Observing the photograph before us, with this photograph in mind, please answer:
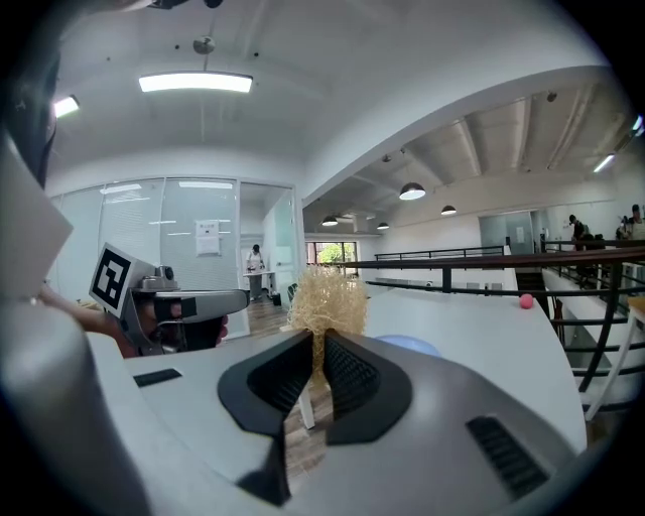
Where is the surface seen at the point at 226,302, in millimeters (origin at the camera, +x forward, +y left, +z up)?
(157, 116, -57)

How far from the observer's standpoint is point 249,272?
164.62 inches

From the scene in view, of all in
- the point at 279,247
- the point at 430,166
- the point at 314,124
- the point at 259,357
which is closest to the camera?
the point at 259,357

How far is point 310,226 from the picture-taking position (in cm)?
598.5

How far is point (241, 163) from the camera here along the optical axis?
210.6 centimetres

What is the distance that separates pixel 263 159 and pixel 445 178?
5.992m

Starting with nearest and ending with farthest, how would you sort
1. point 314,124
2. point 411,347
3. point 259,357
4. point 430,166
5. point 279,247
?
point 259,357
point 411,347
point 314,124
point 279,247
point 430,166

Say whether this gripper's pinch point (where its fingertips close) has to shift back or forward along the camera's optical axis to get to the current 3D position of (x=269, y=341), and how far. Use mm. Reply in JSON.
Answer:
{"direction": "back", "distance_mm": 22}

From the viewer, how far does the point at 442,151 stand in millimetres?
3103

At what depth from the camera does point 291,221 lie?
268.2cm

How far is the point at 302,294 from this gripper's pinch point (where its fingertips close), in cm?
2.5

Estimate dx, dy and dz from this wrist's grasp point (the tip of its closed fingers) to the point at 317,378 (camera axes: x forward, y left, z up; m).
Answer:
(-0.003, -0.002, -0.048)

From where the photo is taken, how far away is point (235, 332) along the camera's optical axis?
1.989m

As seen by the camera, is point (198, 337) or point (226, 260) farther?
point (226, 260)

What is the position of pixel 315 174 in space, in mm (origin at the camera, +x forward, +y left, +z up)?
(2361, 140, 1328)

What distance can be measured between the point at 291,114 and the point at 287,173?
3.665ft

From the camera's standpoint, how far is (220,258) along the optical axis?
1.948m

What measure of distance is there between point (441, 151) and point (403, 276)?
509.0 centimetres

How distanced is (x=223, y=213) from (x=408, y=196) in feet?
11.113

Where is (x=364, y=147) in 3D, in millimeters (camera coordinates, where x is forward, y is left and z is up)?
(1487, -452, 1210)

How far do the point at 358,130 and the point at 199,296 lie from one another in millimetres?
2166

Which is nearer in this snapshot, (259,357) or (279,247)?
(259,357)

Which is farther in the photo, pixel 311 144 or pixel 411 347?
pixel 311 144

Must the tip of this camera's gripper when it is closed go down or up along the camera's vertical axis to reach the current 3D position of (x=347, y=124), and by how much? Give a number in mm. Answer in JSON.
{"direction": "up", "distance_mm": 1811}

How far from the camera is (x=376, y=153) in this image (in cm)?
147.6

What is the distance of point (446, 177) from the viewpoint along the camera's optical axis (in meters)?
4.290

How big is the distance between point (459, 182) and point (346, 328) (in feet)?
23.810
